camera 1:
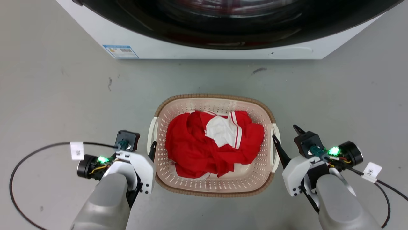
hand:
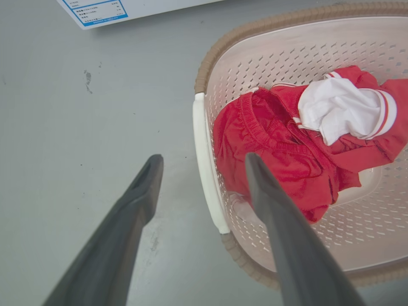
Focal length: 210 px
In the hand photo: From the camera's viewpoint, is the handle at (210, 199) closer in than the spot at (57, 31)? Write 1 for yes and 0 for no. 1
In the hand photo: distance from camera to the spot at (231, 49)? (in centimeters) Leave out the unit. 19.5
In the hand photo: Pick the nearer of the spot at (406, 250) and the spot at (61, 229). spot at (406, 250)
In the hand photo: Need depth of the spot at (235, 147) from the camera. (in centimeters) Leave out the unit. 29.5
